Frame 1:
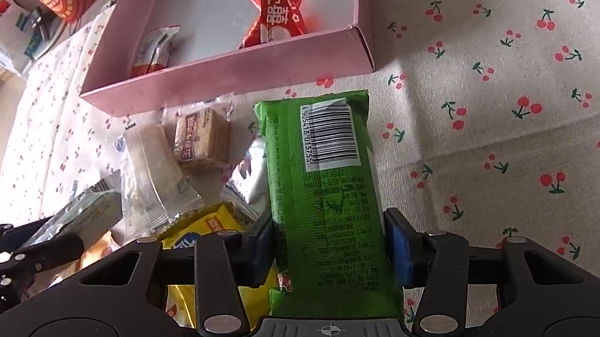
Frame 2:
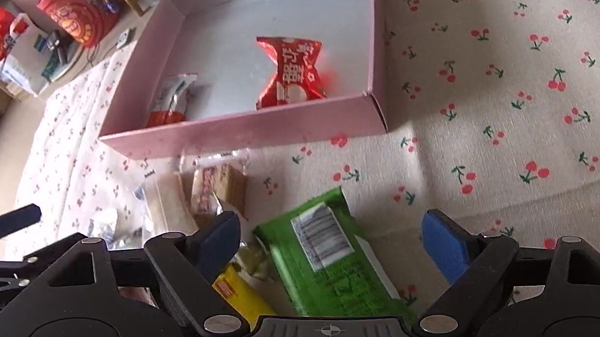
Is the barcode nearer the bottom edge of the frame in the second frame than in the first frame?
yes
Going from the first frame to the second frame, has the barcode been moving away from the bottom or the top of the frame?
the top
